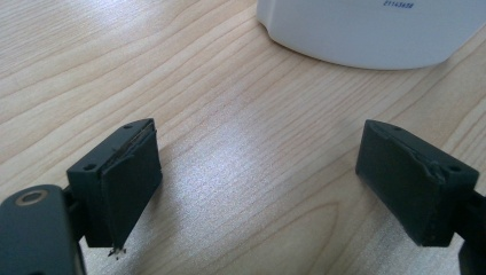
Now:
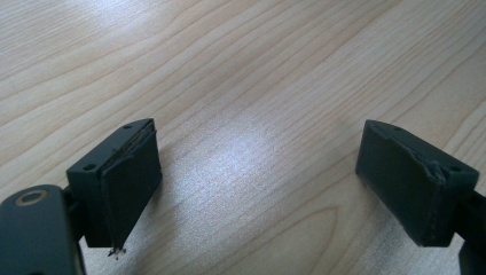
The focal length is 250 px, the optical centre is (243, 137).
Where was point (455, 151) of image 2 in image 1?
[455, 148]
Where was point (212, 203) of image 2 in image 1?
[214, 198]
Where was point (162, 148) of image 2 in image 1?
[163, 145]
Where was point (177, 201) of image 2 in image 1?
[179, 196]
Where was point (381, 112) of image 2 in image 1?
[381, 109]
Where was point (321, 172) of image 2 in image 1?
[322, 168]
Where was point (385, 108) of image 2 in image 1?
[386, 105]
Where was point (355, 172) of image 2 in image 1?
[355, 171]
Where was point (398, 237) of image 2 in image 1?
[398, 233]
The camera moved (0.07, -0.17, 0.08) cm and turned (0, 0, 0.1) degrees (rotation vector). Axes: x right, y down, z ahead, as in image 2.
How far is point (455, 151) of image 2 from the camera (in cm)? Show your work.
In image 1: (455, 148)
Lens distortion: small
Without the rotation = (455, 148) rotated by (0, 0, -0.1) degrees = (455, 148)
Parallax in y = 148 − 151 = -3 px, too small to triangulate
Depth ≈ 10.8 cm
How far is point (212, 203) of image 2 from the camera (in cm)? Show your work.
In image 1: (214, 198)
Lens distortion: small
Without the rotation = (214, 198) rotated by (0, 0, -0.1) degrees = (214, 198)
Parallax in y = 198 − 203 = -5 px, too small to triangulate
Depth ≈ 9.7 cm
